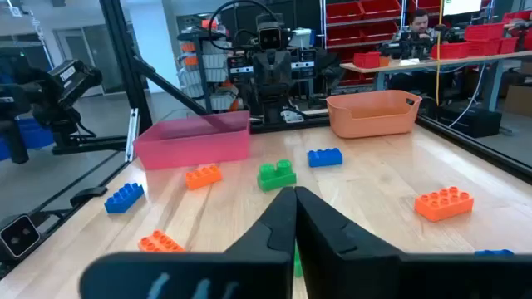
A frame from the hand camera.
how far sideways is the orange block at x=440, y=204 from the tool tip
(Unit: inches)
8.2 in right
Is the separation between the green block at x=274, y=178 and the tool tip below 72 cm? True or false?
true
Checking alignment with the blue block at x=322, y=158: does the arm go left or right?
right
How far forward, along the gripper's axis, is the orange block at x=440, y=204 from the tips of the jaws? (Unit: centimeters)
19.5 cm
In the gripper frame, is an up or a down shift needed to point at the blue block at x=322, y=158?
down
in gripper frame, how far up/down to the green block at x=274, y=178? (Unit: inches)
5.7 in down
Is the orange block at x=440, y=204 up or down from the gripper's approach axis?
down
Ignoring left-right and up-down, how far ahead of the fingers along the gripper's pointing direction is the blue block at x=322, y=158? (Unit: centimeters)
37.2 cm
